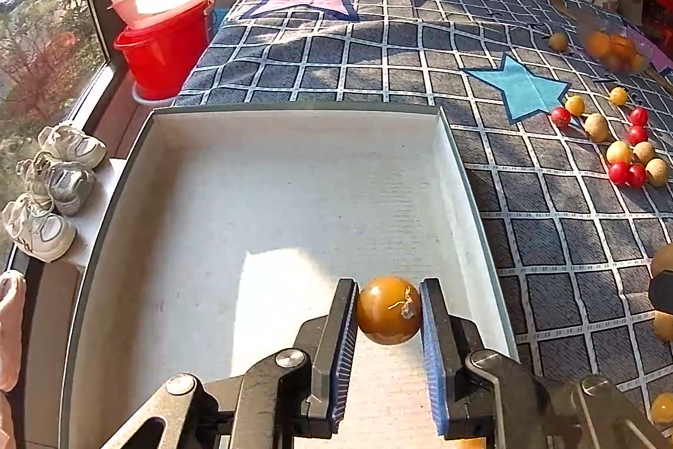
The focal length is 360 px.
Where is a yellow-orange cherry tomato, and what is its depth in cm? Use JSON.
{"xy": [388, 310], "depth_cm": 10.7}
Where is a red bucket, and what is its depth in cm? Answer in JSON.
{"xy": [165, 53], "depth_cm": 88.2}
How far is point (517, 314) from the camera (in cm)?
19.1
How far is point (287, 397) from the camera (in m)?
0.069
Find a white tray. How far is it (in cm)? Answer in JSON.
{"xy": [298, 171], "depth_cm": 23.4}
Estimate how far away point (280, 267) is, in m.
0.189
